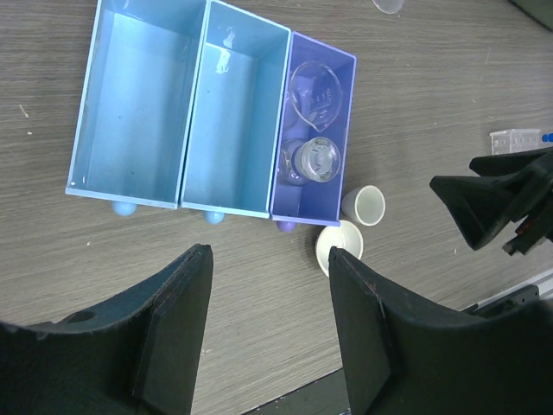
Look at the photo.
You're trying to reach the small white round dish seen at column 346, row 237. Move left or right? Right.
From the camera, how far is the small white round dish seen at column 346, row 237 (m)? 0.398 metres.
